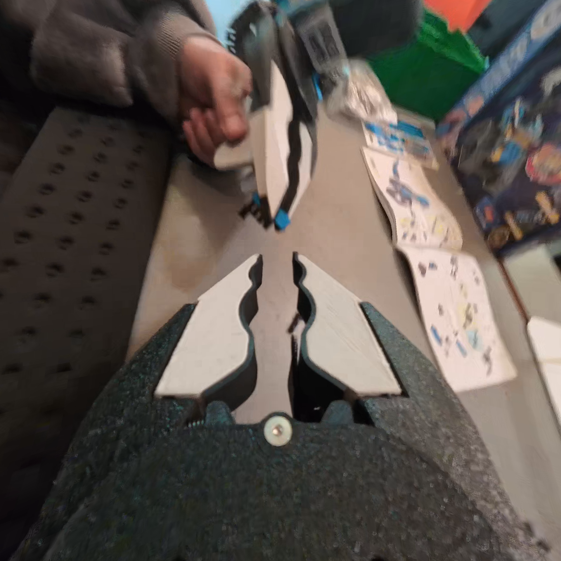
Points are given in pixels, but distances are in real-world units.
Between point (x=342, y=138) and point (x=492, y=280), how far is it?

Approximately 32.4 cm

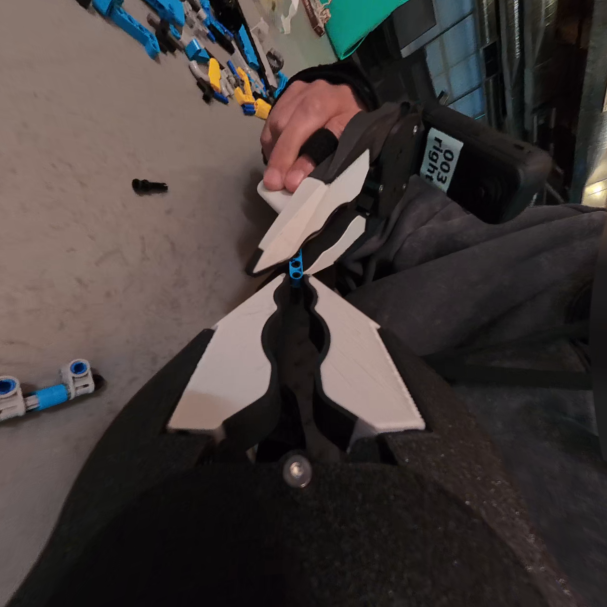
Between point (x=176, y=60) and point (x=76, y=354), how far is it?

Approximately 26.8 cm

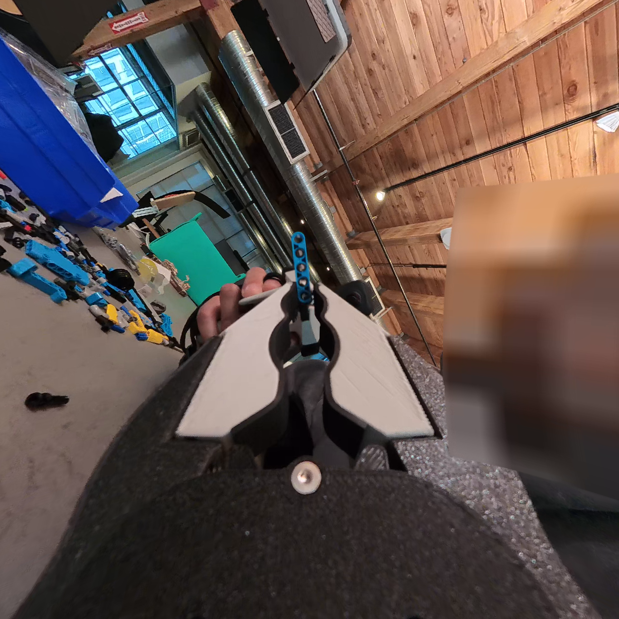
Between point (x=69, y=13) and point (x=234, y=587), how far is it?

Approximately 55.5 cm

